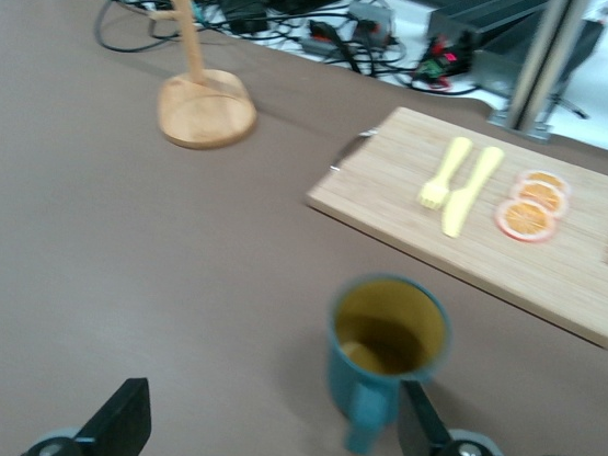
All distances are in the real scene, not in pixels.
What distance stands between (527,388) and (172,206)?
410 mm

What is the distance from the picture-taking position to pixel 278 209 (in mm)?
501

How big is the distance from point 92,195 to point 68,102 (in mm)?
254

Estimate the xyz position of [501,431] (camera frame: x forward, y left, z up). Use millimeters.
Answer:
(324, -153, -158)

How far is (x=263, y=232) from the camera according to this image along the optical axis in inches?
18.70

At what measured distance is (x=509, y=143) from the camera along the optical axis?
1.917ft

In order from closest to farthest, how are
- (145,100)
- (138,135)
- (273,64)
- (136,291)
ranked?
1. (136,291)
2. (138,135)
3. (145,100)
4. (273,64)

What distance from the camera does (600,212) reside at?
47.3 centimetres

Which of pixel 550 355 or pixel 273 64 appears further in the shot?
pixel 273 64

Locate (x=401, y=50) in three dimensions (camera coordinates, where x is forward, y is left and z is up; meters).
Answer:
(0.807, -0.183, 0.331)

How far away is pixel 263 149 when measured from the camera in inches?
23.00

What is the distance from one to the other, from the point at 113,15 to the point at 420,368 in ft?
3.21

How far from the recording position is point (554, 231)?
452 mm

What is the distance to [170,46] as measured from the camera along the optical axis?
820 millimetres

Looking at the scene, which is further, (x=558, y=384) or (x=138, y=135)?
(x=138, y=135)

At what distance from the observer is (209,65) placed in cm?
76.4

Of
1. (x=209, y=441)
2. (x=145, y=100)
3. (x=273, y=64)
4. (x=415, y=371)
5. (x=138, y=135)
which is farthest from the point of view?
(x=273, y=64)

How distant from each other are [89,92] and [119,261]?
39.5 centimetres

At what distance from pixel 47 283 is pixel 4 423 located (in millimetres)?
142

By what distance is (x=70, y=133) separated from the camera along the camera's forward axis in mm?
619

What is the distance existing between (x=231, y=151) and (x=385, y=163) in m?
0.21

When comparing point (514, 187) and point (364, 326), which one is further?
point (514, 187)

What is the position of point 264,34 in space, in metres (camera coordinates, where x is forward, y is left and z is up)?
(0.868, 0.080, 0.390)
